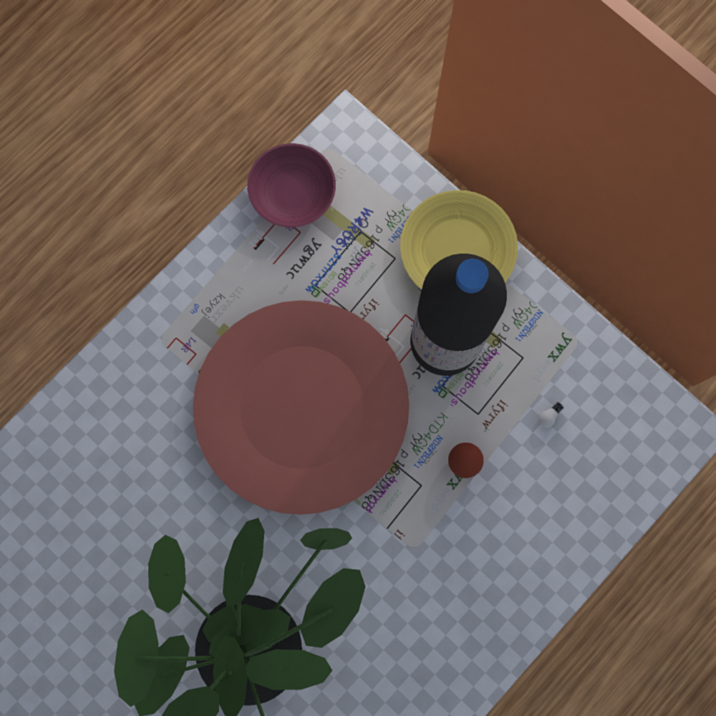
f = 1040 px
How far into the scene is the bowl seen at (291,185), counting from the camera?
Approximately 1.33 m

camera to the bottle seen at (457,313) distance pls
Approximately 1.03 m

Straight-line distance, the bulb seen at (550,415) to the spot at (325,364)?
Approximately 0.28 m

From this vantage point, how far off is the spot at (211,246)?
Approximately 1.32 m

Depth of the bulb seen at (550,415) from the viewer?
Approximately 1.26 m

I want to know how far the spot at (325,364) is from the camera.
Approximately 1.29 m

